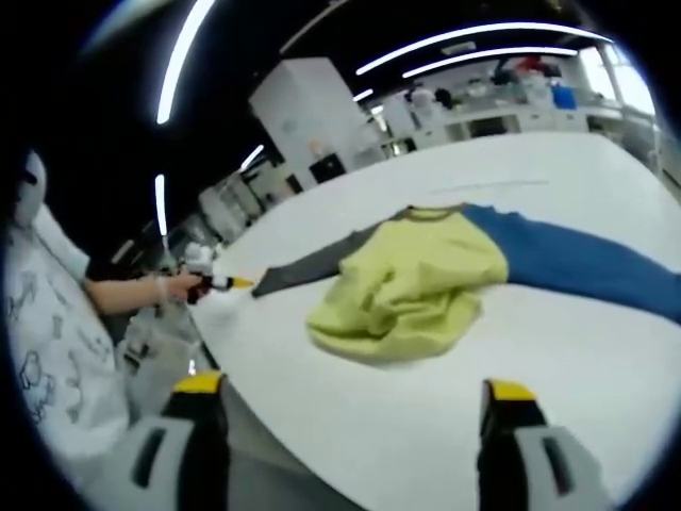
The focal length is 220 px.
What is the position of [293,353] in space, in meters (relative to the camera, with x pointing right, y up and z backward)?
(-0.084, -0.118, -0.306)

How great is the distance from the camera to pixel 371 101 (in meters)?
4.35

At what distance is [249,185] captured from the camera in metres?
4.93

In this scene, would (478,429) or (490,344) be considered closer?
(478,429)

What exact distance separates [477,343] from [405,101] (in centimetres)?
263.2

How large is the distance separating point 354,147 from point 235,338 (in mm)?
2874

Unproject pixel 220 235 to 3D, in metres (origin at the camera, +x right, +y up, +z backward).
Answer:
(-3.298, 0.968, -4.961)

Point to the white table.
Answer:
(596, 351)

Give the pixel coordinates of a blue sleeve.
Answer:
(579, 261)

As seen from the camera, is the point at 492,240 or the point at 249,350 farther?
the point at 249,350

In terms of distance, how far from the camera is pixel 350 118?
2.66 m

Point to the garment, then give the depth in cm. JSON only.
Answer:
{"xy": [410, 293], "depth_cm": 22.8}

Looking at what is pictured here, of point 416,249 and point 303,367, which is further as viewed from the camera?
point 416,249

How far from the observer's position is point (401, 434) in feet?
0.51

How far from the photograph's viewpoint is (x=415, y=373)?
0.655ft

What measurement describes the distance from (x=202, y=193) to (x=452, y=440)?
613.4 centimetres

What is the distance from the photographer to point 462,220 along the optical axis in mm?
345

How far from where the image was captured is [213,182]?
4.39 meters

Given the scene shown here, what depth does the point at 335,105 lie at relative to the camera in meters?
2.47

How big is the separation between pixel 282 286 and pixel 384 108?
97.20 inches
